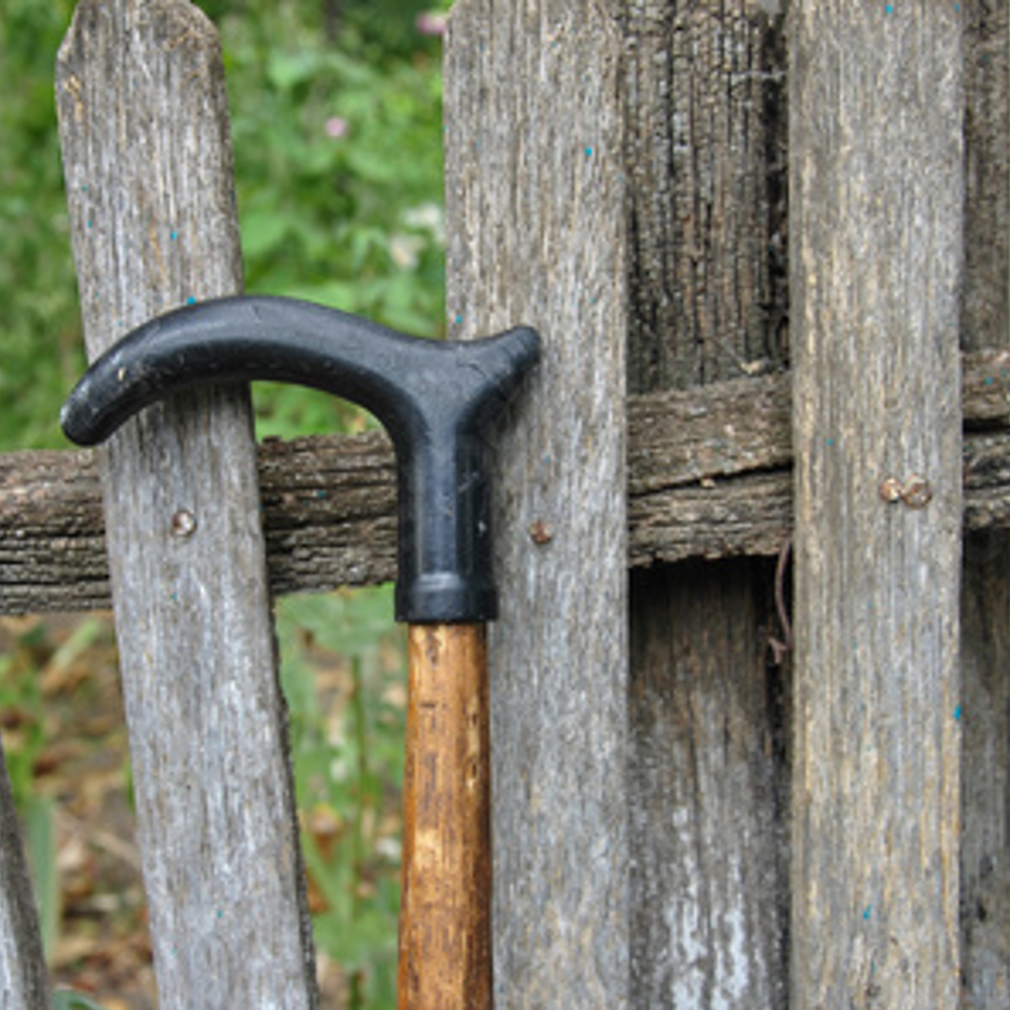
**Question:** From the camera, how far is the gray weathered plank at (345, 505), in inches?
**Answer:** 20

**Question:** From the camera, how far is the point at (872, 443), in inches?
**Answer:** 19

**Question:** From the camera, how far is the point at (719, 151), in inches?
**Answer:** 20

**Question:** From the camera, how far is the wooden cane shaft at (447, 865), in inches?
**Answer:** 19

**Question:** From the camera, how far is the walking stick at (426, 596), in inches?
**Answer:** 19

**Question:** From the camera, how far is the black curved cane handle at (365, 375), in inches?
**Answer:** 19

